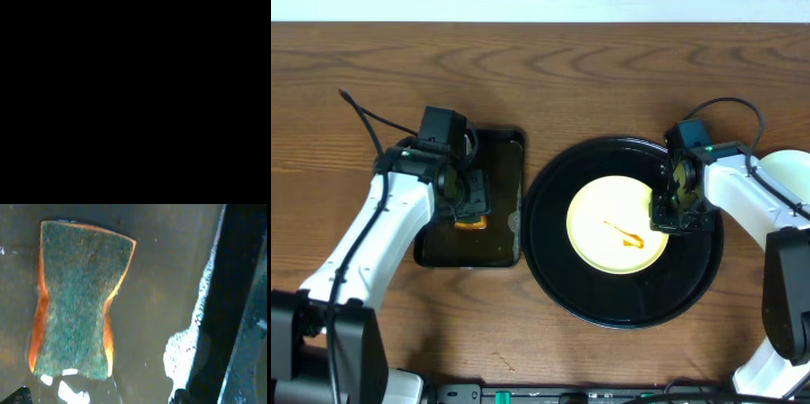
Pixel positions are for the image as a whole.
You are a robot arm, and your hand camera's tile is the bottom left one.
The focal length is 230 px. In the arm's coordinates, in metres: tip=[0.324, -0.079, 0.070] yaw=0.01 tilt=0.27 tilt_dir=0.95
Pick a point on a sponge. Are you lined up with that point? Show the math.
Sponge: pixel (75, 299)
Spot straight below the gripper: (87, 355)
Offset right in the image ≈ -0.007 m
Offset up in the image ≈ 0.034 m
Image right, in the arm's axes = (cos(yaw), sin(yaw)) = (cos(0.01), sin(0.01)) = (1.000, 0.010)
Image up, in the arm's axes = (-sin(yaw), cos(yaw)) = (-0.010, 1.000)
Move = offset right × image right + offset up × image up = -0.007 × (1.000, 0.010) + 0.034 × (-0.010, 1.000) = (-0.007, 0.034) m
New position = tip + move = (0.324, -0.079) + (-0.007, 0.034) = (0.317, -0.045) m
Length of the move = √((-0.007)² + 0.034²) = 0.035 m
Lined up (within 0.02 m)? 0.035 ≥ 0.02, so no
